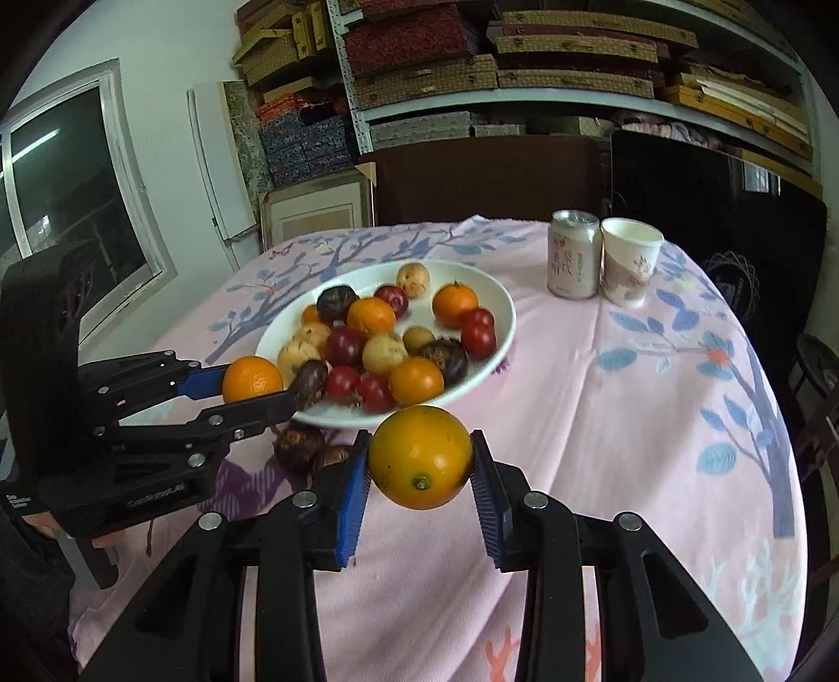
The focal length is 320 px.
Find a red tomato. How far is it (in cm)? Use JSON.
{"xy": [476, 337], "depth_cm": 25.7}
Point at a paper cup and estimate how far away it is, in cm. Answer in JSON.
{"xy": [630, 242], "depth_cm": 25.3}
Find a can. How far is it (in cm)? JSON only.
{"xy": [575, 237], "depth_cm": 29.0}
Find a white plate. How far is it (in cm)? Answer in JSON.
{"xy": [336, 420], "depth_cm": 21.0}
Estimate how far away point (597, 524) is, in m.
0.07
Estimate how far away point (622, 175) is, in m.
0.71
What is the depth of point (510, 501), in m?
0.08
